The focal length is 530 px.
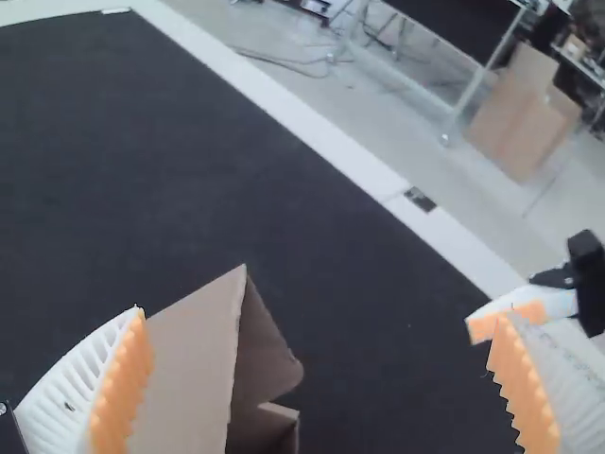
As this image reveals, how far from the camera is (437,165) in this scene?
2.843 m

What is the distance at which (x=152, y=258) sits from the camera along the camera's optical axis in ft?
1.497

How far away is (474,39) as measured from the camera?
8.968ft

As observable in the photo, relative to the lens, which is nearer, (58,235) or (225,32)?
(58,235)

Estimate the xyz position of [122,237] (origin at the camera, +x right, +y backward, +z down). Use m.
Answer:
(-0.190, -0.456, 0.001)

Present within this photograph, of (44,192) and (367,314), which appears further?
(367,314)

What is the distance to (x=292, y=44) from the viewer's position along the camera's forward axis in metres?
3.408

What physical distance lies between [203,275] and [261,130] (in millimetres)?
301

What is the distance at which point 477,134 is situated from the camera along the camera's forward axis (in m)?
3.263

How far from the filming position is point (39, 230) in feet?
1.355

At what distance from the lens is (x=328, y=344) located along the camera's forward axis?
0.472 metres

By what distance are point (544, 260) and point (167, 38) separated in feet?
7.608

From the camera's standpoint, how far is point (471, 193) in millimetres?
2759

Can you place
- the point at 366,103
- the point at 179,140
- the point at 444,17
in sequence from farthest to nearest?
the point at 366,103
the point at 444,17
the point at 179,140

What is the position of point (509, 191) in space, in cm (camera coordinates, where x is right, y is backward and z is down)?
(113.8, -305.2, -27.7)

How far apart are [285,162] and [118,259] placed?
0.298m

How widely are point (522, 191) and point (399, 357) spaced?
2938 millimetres

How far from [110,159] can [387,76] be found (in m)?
3.422

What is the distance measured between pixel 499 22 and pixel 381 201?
2.404m

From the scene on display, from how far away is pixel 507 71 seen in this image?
2.987 m

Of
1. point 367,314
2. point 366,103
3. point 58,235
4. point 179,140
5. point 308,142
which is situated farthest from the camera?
point 366,103

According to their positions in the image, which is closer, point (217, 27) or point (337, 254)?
point (337, 254)

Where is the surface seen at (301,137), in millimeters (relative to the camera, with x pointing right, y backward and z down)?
(-36, -753, -144)
